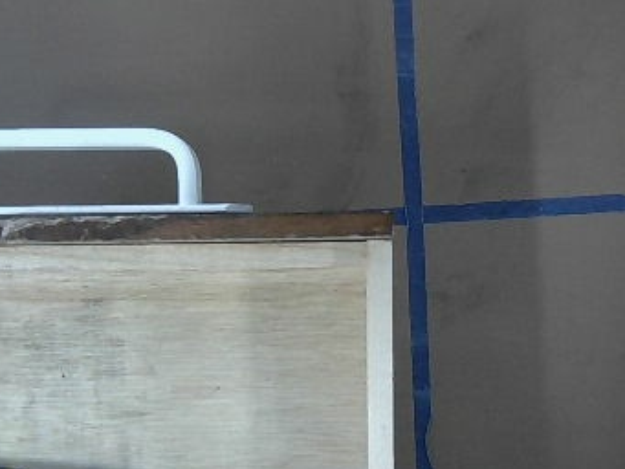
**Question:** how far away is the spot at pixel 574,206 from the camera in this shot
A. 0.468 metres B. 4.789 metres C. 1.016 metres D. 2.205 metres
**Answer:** A

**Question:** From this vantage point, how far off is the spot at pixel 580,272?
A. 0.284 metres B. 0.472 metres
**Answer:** B

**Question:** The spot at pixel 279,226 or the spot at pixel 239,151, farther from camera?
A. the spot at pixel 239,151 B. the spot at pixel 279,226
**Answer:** A

